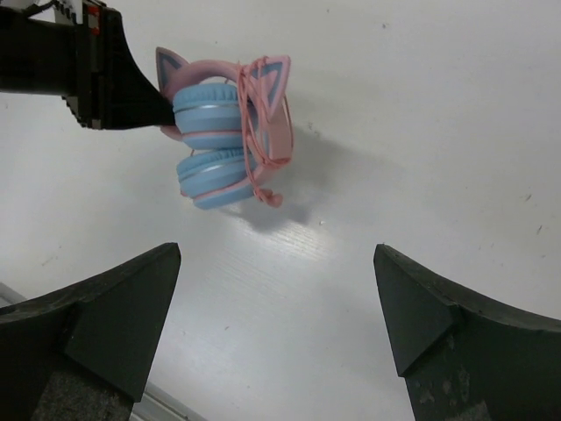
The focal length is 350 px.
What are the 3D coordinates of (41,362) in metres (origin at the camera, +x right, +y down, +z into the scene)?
(-0.049, 0.031, 0.068)

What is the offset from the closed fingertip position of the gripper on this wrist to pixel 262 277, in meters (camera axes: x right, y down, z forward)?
(-0.026, 0.067, 0.278)

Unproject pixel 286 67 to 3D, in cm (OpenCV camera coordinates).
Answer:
(-0.2, -11.2, 27.4)

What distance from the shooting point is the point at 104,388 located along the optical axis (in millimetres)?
91

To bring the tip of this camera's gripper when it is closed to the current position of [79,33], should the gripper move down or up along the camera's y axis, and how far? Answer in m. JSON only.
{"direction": "up", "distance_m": 0.153}

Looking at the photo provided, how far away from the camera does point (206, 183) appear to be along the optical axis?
0.31 metres

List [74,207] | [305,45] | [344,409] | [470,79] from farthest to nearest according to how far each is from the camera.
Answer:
[74,207]
[305,45]
[470,79]
[344,409]

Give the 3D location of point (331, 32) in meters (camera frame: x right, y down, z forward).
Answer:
(0.059, -0.238, 0.463)

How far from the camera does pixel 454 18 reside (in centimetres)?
43.1

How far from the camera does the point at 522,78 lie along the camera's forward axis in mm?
402

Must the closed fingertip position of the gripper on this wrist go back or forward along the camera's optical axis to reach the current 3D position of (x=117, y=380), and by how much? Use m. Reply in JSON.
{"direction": "back", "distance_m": 0.051}

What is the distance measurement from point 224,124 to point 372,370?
30.9cm

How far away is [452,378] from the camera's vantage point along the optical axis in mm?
79

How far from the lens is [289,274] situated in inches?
16.58

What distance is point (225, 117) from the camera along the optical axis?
0.30 metres

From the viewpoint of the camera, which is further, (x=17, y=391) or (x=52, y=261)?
(x=52, y=261)

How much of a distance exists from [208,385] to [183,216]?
0.707 feet

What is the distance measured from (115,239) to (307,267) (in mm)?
273

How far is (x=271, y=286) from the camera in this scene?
1.389 ft

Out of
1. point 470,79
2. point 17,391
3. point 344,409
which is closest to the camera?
point 17,391

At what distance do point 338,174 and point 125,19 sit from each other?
424mm

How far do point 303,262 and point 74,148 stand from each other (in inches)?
15.41

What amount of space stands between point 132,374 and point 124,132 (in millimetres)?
471

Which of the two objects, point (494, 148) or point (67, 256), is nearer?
point (494, 148)

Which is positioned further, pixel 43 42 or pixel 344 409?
pixel 344 409

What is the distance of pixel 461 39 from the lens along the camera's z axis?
42.5 cm

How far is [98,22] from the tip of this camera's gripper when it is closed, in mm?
248
